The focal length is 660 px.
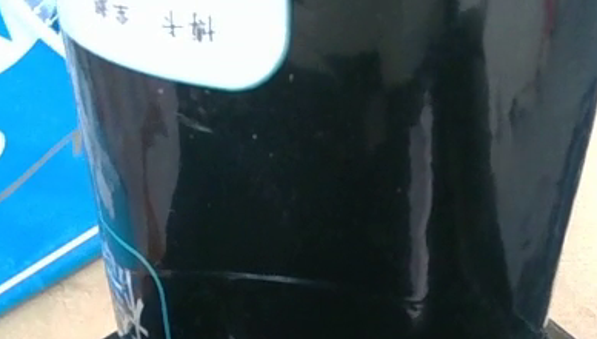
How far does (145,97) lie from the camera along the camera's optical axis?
0.066 meters

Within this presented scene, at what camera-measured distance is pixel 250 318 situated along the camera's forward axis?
73mm

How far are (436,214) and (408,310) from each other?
0.039ft

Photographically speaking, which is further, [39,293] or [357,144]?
[39,293]

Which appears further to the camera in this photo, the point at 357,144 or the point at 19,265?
the point at 19,265

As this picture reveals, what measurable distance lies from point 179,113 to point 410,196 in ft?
0.078

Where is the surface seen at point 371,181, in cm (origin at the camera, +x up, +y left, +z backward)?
(-0.1, -0.7, -6.4)

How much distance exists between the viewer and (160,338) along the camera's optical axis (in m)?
0.081

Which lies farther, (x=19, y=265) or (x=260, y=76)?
(x=19, y=265)

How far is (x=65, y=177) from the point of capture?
0.310 metres

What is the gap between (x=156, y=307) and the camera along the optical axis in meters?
0.078

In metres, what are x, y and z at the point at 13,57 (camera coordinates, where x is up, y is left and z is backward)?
(0.052, 0.134, -0.337)

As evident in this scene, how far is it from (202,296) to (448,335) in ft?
0.092

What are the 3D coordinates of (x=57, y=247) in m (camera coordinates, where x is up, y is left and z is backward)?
(-0.034, 0.103, -0.301)

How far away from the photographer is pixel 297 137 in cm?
6.3

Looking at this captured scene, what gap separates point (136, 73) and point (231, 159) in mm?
12

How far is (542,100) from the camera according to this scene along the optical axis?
0.214 feet

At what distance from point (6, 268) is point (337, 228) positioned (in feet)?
0.900

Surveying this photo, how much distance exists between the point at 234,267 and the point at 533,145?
1.33 inches

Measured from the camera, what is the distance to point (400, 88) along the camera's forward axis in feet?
0.198

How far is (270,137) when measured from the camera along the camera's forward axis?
6.3 centimetres
